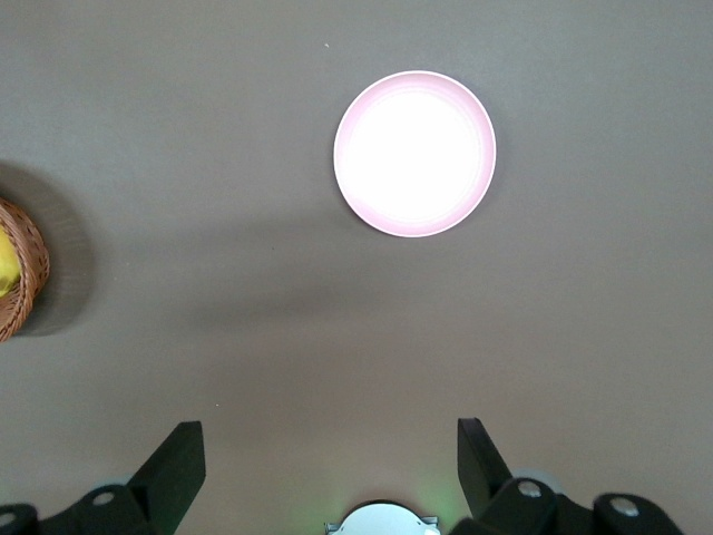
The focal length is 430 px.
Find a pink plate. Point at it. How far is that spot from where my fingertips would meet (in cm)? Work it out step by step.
Where the fingertips would meet: pixel (330, 426), depth ≈ 16.4 cm
Pink plate: pixel (414, 144), depth ≈ 53.0 cm
Ahead = object depth - fingertip depth = 53.0 - 16.4 = 36.6 cm
Right of the fingertips ≈ 7.9 cm
Down from the fingertips ≈ -21.3 cm
Total distance = √(ahead² + right² + down²) = √(36.6² + 7.9² + (-21.3)²) = 43.1 cm
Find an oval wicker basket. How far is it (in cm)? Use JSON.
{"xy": [16, 303], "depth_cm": 56.1}
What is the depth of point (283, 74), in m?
0.523
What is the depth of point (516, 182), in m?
0.545
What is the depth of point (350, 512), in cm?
68.3
